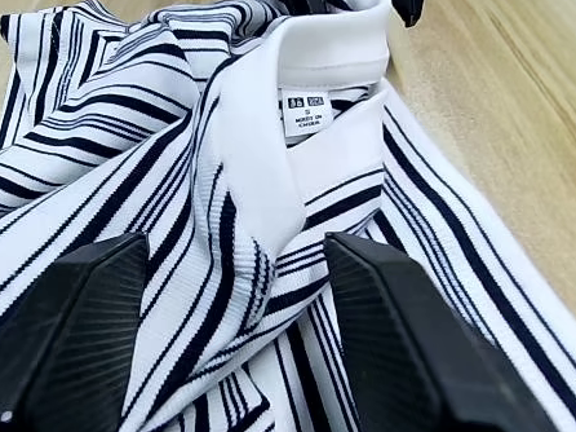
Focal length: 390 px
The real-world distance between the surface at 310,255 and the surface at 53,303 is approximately 67 mm.
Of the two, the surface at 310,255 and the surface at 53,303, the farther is the surface at 310,255.
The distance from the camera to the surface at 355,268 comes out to 78 mm.
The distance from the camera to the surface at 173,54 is 157 mm.
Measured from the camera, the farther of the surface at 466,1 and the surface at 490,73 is the surface at 466,1.
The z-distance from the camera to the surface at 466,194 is 132 mm.
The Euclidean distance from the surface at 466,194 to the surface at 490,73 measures 73 mm.
